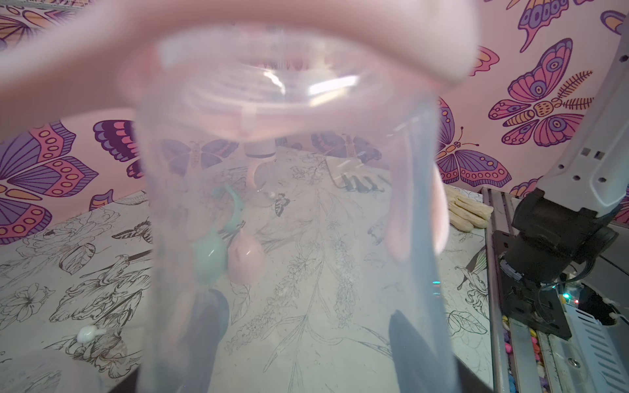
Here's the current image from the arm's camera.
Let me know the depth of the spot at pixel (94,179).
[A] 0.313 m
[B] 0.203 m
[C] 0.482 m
[C] 0.482 m
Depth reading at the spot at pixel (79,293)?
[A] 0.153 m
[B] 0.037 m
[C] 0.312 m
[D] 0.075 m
[C] 0.312 m
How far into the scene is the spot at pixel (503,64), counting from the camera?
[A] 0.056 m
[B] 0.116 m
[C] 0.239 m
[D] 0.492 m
[D] 0.492 m
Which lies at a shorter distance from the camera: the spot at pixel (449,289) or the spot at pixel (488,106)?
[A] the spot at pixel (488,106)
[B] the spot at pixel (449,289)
[B] the spot at pixel (449,289)
